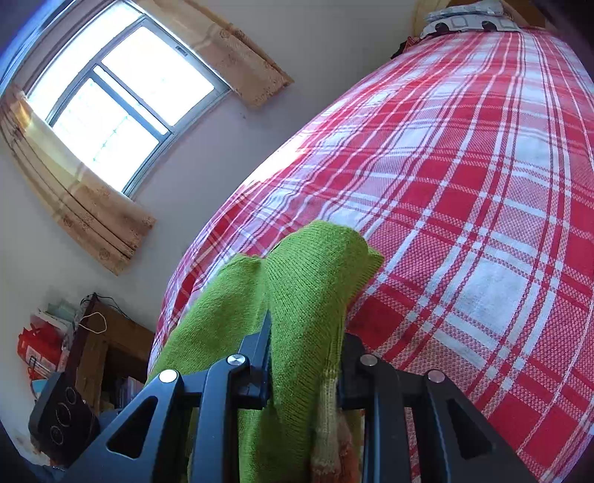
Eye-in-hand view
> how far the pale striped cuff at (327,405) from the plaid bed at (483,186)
About 18.9 centimetres apart.
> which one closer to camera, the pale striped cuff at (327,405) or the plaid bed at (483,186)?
The nearer one is the pale striped cuff.
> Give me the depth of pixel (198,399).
The depth is 6.3 centimetres.
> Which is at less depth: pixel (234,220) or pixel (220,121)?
Going with pixel (234,220).
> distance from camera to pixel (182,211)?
120.3 centimetres from the camera.
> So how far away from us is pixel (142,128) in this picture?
I'd estimate 96.5 centimetres.
